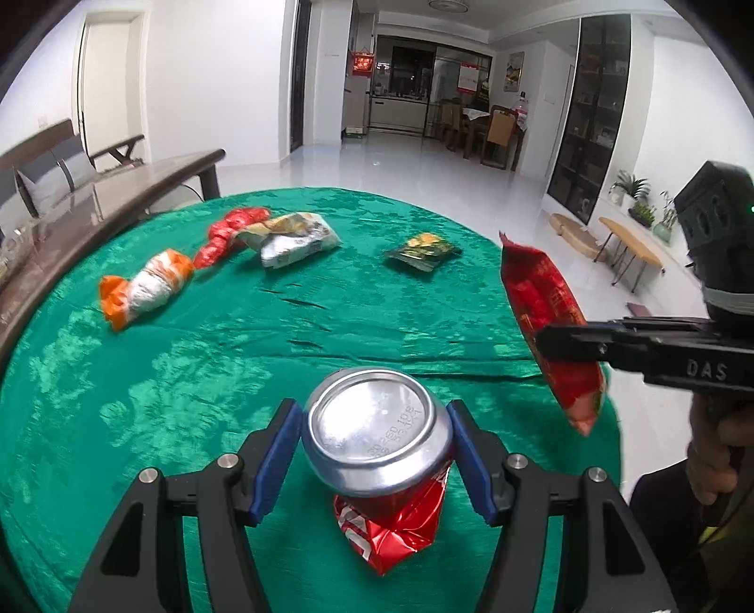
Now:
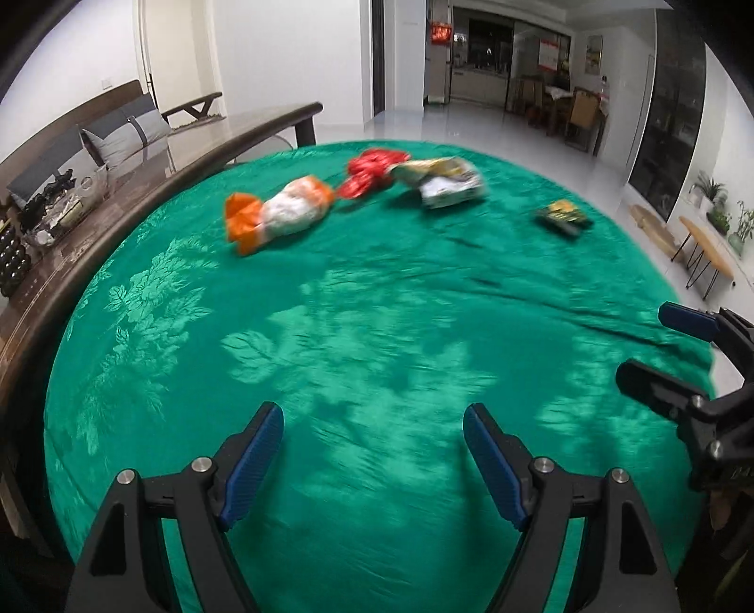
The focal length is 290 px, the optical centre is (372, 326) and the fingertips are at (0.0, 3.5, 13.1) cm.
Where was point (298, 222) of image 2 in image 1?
[155, 300]
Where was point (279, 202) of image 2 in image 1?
[140, 281]
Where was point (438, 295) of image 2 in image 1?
[256, 363]
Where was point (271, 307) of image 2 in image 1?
[131, 381]
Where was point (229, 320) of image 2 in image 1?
[104, 393]
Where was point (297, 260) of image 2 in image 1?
[153, 335]
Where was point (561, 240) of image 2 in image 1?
[414, 279]
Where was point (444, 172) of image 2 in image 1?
[287, 229]
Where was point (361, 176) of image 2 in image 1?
[215, 242]
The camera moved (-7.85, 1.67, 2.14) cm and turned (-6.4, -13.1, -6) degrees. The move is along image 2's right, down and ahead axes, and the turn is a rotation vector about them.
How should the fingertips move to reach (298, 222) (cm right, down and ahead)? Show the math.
Match in image 1: (155, 300)
Lens distortion: too large to triangulate
Depth by eye: about 21.3 cm
Right of the camera: about -5.8 cm
Down from the camera: about -8.2 cm
Offset = (right, down, depth) - fingertips = (-5.8, -8.2, 21.3) - (0.0, 3.5, 13.1) = (-5.8, -11.7, 8.2) cm
Between the fingers? no
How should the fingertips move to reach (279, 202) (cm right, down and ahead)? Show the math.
Match in image 1: (140, 281)
Lens distortion: too large to triangulate
Depth by eye: about 21.0 cm
Right of the camera: about -7.5 cm
Down from the camera: about -10.0 cm
Offset = (right, down, depth) - fingertips = (-7.5, -10.0, 21.0) - (0.0, 3.5, 13.1) = (-7.5, -13.5, 7.9) cm
Between the fingers? no
